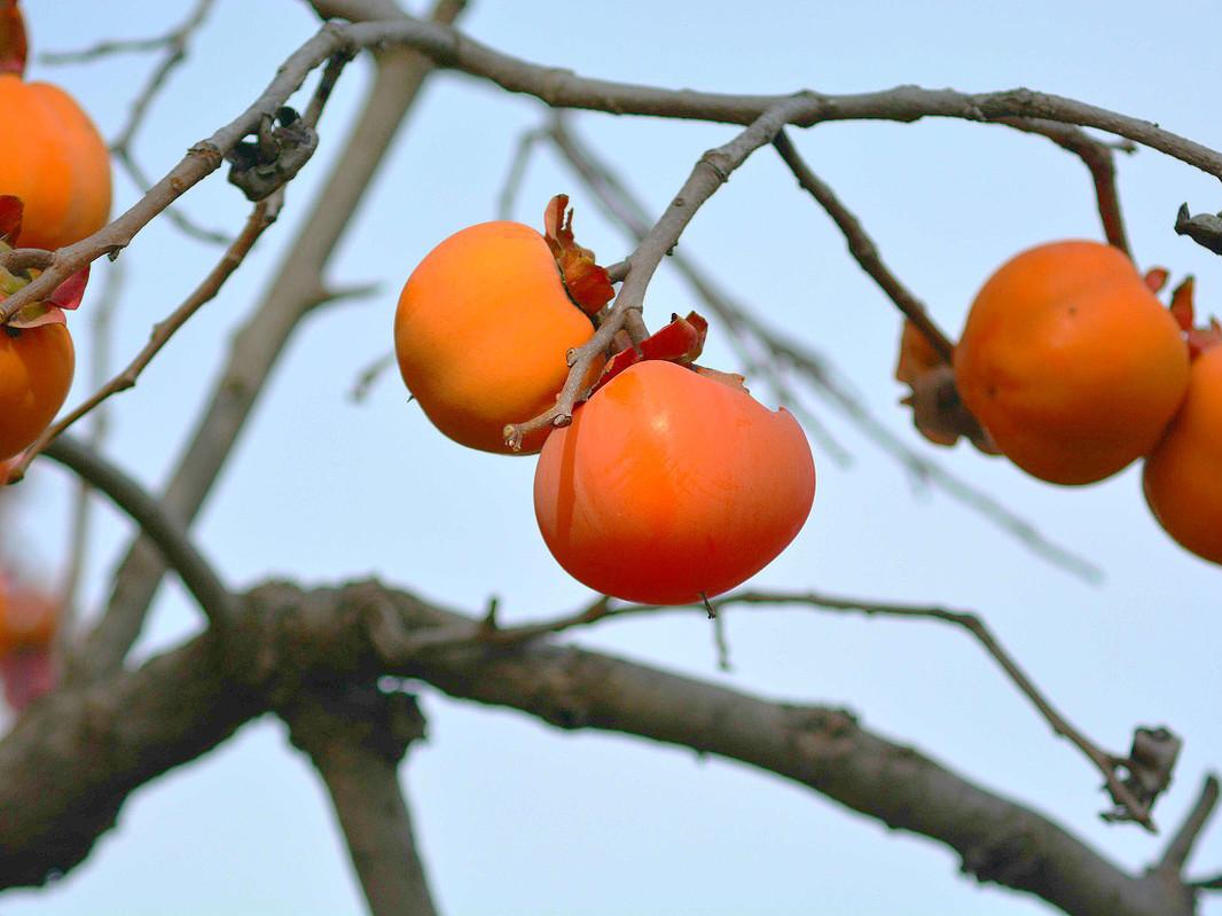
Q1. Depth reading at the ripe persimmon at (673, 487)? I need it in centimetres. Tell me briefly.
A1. Somewhere near 50.1 cm.

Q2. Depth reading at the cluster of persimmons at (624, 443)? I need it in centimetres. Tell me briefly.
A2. Somewhere near 50.0 cm.

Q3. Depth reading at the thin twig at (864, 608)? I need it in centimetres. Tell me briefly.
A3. Somewhere near 71.4 cm.

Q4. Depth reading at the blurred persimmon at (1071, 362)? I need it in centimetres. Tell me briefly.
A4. Somewhere near 61.9 cm.

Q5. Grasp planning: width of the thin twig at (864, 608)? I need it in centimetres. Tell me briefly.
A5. My estimate is 0.4 cm.

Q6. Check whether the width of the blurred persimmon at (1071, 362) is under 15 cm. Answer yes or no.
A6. yes

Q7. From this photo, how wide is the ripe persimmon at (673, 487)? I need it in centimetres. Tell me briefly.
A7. It measures about 6.3 cm.

